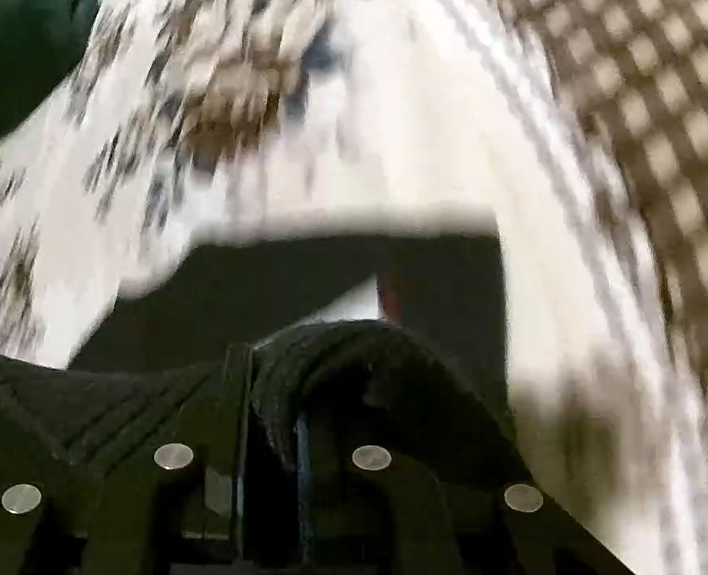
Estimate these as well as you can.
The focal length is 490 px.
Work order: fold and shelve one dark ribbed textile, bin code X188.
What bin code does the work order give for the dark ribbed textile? The bin code given is X188.
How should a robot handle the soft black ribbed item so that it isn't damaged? Grip a fold of it gently and lift slowly, without snagging or stretching it.
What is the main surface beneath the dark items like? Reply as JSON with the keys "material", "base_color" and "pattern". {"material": "fabric", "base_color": "cream", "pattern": "floral"}
Say which is nearer to the lens: point (625, 398) or point (116, 135). Answer in a sentence. Of point (625, 398) and point (116, 135), nearest the camera position is point (625, 398).
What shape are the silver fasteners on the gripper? Round, like flat discs
